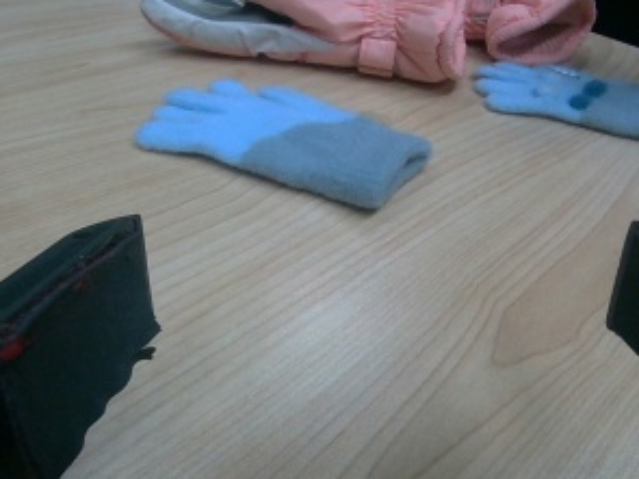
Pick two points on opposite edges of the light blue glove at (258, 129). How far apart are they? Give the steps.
Physical size ~ 13.3 cm
Edge pixels: (166, 104), (416, 173)
Size in pixels = sqrt((416 - 166)**2 + (173 - 104)**2) = 259 px
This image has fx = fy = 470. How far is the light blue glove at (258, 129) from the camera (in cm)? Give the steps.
Distance = focal length * physical size / size in pixels = 470 * 13.3 / 259 = 24.1 cm
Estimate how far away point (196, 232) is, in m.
0.180
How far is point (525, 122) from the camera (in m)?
0.277
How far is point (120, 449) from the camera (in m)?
0.118
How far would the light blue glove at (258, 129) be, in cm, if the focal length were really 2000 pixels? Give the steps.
Distance = focal length * physical size / size in pixels = 2000 * 13.3 / 259 = 102.7 cm
